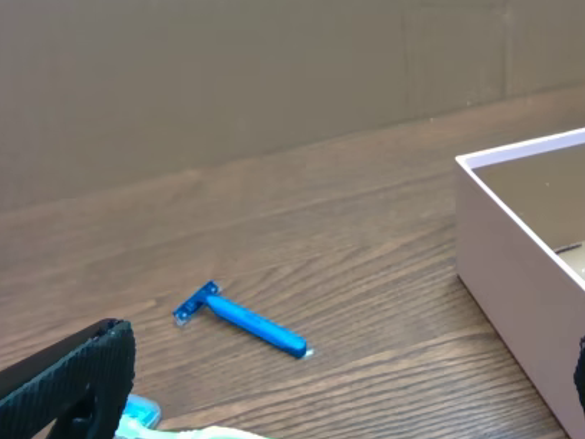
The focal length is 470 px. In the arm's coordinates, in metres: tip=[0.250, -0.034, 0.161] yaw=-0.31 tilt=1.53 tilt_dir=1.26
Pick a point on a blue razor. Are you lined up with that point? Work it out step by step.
Blue razor: pixel (239, 315)
Spot straight below the gripper: below the picture
Error right in the picture ≈ -0.101 m
Error up in the picture ≈ 0.182 m
Picture right, in the arm's axes = (cos(yaw), sin(yaw)) = (cos(-0.31), sin(-0.31)) = (0.952, -0.305)
Picture up, in the arm's axes = (-sin(yaw), cos(yaw)) = (0.305, 0.952)
Move = error right · picture right + error up · picture up = -0.101 · (0.952, -0.305) + 0.182 · (0.305, 0.952) = (-0.041, 0.204) m
Goal = tip + move = (0.250, -0.034) + (-0.041, 0.204) = (0.209, 0.170) m
Distance to move = √((-0.041)² + 0.204²) = 0.208 m
Lined up (within 0.02 m)? 0.208 ≥ 0.02, so no
